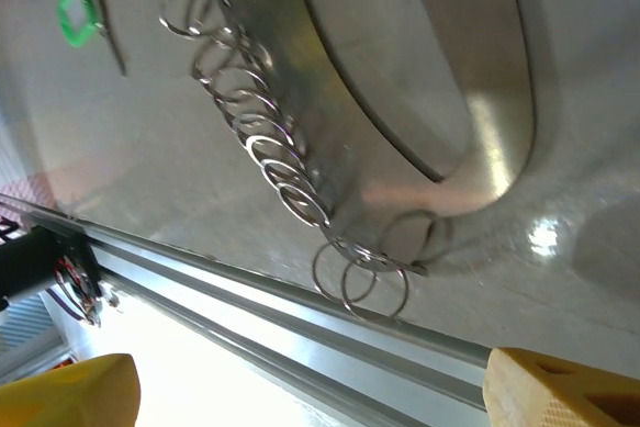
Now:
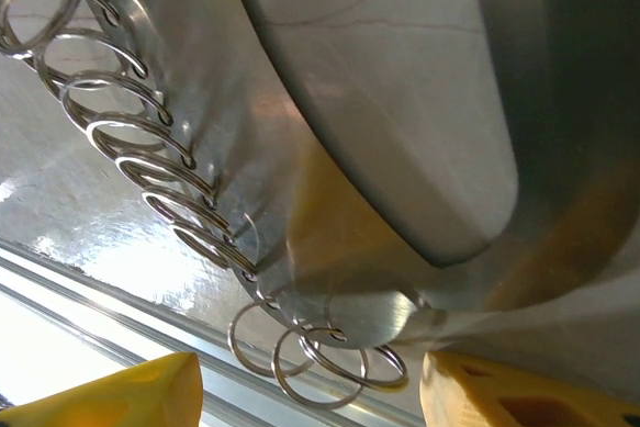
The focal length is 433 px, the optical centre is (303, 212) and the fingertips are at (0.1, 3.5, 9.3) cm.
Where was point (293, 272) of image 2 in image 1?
[353, 211]
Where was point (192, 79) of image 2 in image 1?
[293, 88]
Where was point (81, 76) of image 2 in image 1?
[232, 92]
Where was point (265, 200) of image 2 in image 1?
[335, 158]
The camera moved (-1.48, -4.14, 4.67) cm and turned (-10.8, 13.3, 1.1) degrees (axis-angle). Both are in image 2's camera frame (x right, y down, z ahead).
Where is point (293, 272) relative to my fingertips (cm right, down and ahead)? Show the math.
Match in image 1: (353, 211)
Lens distortion: small
Corrected for the turn = (353, 211) rotated by (10.8, -13.3, -1.1) degrees = (251, 128)
Disparity in y = 128 − 272 = -144 px
Pixels from centre = 128 − 212 = -84 px
Depth = (focal length × move down − pixels from centre × move ahead) / disparity = (433 × (-4.14) − (-84) × 4.67) / (-144) = (-1792.62 − (-392.28)) / (-144) = -1400.34 / (-144) = 9.7 cm
Right of the camera = (x − centre x) × depth / focal length = (293 − 303) × 9.7 / 433 = -0.2 cm
Down from the camera = (y − centre y) × depth / focal length = (272 − 212) × 9.7 / 433 = 1.3 cm
From the fingertips = (right, down, depth) − fingertips = (-0.2, 1.3, 9.7) − (0.1, 3.5, 9.3) = (-0.3, -2.2, 0.4) cm
Is that point where the fingertips would close? maybe
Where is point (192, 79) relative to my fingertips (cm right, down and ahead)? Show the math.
Match in image 1: (293, 88)
Lens distortion: small
Corrected for the turn = (293, 88) rotated by (10.8, -13.3, -1.1) degrees = (181, -12)
Disparity in y = -12 − 79 = -91 px
Pixels from centre = -12 − 212 = -224 px
Depth = (focal length × move down − pixels from centre × move ahead) / disparity = (433 × (-4.14) − (-224) × 4.67) / (-91) = (-1792.62 − (-1046.08)) / (-91) = -746.54 / (-91) = 8.2 cm
Right of the camera = (x − centre x) × depth / focal length = (192 − 303) × 8.2 / 433 = -2.1 cm
Down from the camera = (y − centre y) × depth / focal length = (79 − 212) × 8.2 / 433 = -2.5 cm
From the fingertips = (right, down, depth) − fingertips = (-2.1, -2.5, 8.2) − (0.1, 3.5, 9.3) = (-2.2, -6.0, -1.1) cm
Is that point where the fingertips would close? no
